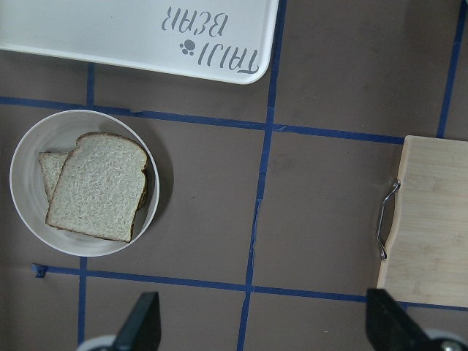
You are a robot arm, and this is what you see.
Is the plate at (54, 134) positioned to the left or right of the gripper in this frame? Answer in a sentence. Horizontally, the plate at (54, 134) is offset from the gripper to the left.
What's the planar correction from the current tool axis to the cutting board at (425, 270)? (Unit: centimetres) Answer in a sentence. Aligning the claw with the cutting board at (425, 270) in the gripper frame takes 25.6 centimetres right and 11.1 centimetres down.
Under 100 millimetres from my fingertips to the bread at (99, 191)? No
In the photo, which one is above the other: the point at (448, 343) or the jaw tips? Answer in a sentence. The jaw tips appear above the point at (448, 343) in the photo.
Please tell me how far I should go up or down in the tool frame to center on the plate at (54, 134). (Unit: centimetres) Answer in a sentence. In the gripper's frame, the vertical correction needed to align with the plate at (54, 134) is 7.9 centimetres up.
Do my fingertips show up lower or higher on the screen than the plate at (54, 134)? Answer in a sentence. In the shot, the fingertips appear lower than the plate at (54, 134).
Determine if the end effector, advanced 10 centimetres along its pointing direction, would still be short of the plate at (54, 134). Yes
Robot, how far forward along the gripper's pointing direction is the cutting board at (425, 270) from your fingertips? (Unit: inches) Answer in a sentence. The fingertips would come level with the cutting board at (425, 270) after a forward move of 12.2 inches.
